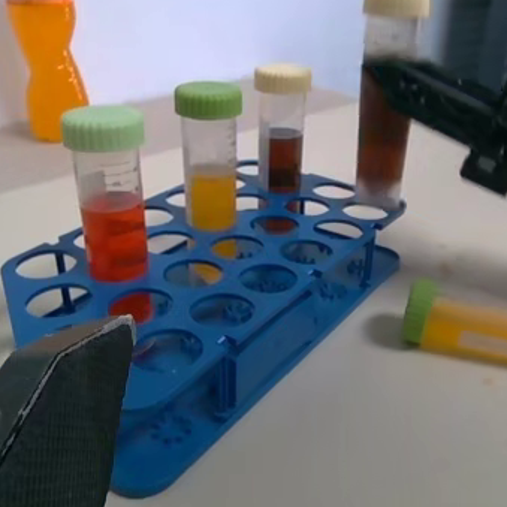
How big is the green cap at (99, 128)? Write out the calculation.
Actual size ≈ 3.3 cm
Endpoints: (62, 128), (144, 128)
Size in the image = 144 - 62 = 82 px
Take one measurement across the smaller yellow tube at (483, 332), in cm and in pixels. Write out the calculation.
Actual size ≈ 2.9 cm
Endpoints: (476, 360), (490, 306)
Size in the image = sqrt((490 - 476)^2 + (360 - 306)^2) = 56 px
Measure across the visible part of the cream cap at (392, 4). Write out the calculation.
Actual size ≈ 3.2 cm
Endpoints: (364, 4), (429, 4)
Size in the image = 429 - 364 = 65 px
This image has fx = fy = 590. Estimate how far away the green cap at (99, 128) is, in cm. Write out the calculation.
Depth = focal length * actual size / size in the image = 590 * 3.3 / 82 = 23.7 cm
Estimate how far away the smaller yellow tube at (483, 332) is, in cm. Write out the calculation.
Depth = focal length * actual size / size in the image = 590 * 2.9 / 56 = 30.6 cm
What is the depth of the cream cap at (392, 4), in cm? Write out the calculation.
Depth = focal length * actual size / size in the image = 590 * 3.2 / 65 = 29.0 cm
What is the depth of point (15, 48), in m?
0.622
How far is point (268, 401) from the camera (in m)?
0.272
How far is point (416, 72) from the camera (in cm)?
29.1
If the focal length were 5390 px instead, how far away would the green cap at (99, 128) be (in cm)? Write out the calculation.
Depth = focal length * actual size / size in the image = 5390 * 3.3 / 82 = 216.9 cm
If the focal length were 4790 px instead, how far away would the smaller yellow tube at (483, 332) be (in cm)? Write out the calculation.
Depth = focal length * actual size / size in the image = 4790 * 2.9 / 56 = 248.1 cm
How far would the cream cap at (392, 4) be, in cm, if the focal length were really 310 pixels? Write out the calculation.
Depth = focal length * actual size / size in the image = 310 * 3.2 / 65 = 15.3 cm
